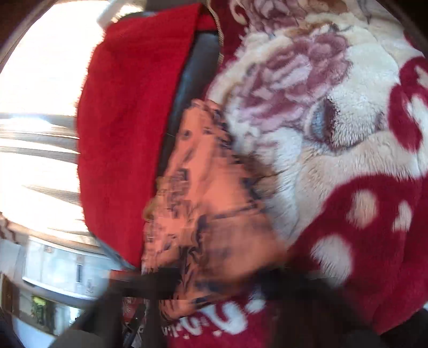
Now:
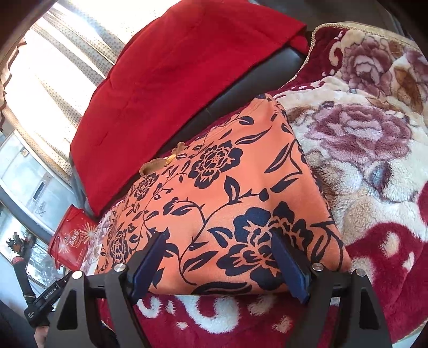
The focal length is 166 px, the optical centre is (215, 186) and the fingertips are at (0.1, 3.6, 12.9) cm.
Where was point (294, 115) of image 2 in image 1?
[224, 102]
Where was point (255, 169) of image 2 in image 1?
[199, 185]
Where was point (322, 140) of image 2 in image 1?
[251, 117]
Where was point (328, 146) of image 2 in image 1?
[258, 121]
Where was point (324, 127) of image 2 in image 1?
[251, 99]
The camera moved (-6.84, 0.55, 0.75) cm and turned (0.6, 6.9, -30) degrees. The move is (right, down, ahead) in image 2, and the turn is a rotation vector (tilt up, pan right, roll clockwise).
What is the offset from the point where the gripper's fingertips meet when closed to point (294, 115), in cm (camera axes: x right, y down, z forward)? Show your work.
In image 1: (224, 102)
Lens distortion: too large to triangulate
Estimated depth ≈ 20.5 cm
Right of the camera ≈ 11.5 cm
Down from the camera ≈ -10.4 cm
From the fingertips = (right, down, depth) - fingertips = (11.5, -10.4, 20.5) - (0.1, 3.6, 12.9) = (11.4, -14.0, 7.6) cm
Would closing now pinch that exact spot? no
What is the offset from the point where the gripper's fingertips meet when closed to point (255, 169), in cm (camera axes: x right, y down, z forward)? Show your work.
In image 1: (199, 185)
Lens distortion: small
Corrected for the turn = (199, 185) rotated by (-0.6, -6.9, 30) degrees = (182, 173)
Parallax in x = 182 - 255 = -73 px
Pixels from centre = 182 - 215 = -33 px
Depth = (focal length × move right - pixels from centre × move ahead) / parallax = (166 × (-6.84) - (-33) × 0.75) / (-73) = (-1135.44 - (-24.75)) / (-73) = -1110.69 / (-73) = 15.2 cm
Right of the camera ≈ 3.8 cm
Down from the camera ≈ -1.7 cm
From the fingertips = (right, down, depth) - fingertips = (3.8, -1.7, 15.2) - (0.1, 3.6, 12.9) = (3.7, -5.3, 2.3) cm
Would closing now pinch that exact spot? no
